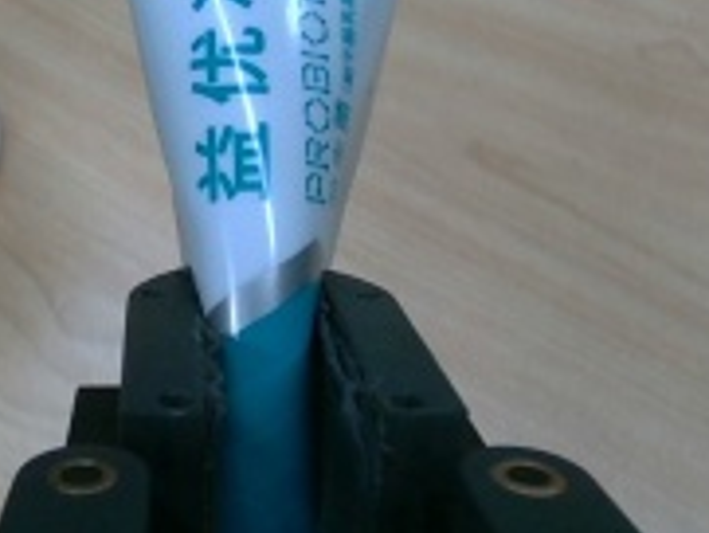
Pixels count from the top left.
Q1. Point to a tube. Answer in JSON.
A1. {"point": [272, 33]}

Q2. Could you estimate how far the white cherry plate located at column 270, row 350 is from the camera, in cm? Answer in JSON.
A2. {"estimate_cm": null}

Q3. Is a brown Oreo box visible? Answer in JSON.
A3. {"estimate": false}

